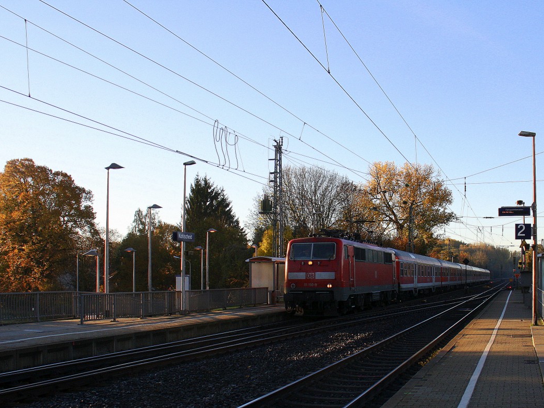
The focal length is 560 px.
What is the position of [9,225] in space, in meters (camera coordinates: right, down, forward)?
(-17.30, 1.39, 37.62)

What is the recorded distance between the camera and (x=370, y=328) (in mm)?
18478

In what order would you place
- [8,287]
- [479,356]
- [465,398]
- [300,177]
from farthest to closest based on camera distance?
[300,177]
[8,287]
[479,356]
[465,398]

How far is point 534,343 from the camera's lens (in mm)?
13306

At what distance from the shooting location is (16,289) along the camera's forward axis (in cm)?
3717

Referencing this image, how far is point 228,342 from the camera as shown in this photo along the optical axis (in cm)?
1486

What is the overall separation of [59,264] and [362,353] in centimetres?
3310

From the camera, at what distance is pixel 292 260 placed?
893 inches

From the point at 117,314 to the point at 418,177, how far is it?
39053 mm

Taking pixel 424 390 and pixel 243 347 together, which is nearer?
pixel 424 390

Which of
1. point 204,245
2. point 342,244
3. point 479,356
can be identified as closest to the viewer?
point 479,356

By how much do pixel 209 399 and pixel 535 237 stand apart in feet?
45.8

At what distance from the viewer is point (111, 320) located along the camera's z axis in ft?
61.5

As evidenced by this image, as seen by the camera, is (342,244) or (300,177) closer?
(342,244)

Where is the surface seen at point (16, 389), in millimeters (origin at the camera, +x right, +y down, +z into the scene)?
(-3873, 2820, 8660)

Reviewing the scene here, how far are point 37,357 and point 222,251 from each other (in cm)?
4550

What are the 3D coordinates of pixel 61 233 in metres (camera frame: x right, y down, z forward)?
(-14.73, 2.06, 39.88)

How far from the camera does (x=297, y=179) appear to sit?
1871 inches

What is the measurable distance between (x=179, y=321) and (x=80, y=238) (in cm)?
2655

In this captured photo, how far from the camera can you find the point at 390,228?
2083 inches

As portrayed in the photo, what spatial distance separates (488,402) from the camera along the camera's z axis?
7.56m

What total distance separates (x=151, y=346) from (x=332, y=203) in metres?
34.2

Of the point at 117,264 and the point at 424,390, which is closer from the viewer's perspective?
the point at 424,390
